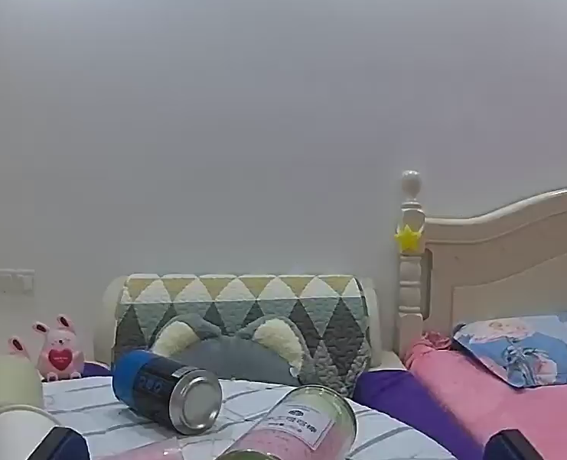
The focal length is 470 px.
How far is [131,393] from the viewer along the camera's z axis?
439mm

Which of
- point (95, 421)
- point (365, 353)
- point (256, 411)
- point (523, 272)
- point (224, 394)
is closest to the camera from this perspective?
point (95, 421)

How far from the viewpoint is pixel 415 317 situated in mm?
1331

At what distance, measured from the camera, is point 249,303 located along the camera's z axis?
1218mm

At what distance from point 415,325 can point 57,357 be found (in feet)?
3.210

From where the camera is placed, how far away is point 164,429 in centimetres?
41.5

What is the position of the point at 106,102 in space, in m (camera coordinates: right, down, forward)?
(-0.554, -0.420, 1.395)

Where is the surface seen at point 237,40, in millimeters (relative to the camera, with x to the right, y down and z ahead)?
(-140, -596, 1393)

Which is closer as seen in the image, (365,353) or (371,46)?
(365,353)

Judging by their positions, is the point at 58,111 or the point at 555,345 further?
the point at 58,111

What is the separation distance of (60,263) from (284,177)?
75.4 centimetres

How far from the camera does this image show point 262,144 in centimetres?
138.8

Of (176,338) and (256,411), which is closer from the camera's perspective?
(256,411)

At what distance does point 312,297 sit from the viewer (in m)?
1.235

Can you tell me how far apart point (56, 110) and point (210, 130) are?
0.534 m

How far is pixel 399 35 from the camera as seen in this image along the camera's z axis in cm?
139.0

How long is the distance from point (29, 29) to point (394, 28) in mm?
1237

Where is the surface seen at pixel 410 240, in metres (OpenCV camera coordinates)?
(0.356, 0.024, 1.300)

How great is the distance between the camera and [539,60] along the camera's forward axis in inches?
54.68

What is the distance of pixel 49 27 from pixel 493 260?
165.6 cm

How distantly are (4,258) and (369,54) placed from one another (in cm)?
135.4

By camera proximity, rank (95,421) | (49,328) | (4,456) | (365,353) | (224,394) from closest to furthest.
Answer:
(4,456), (95,421), (224,394), (49,328), (365,353)

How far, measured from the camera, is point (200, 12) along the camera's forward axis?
1.395 m
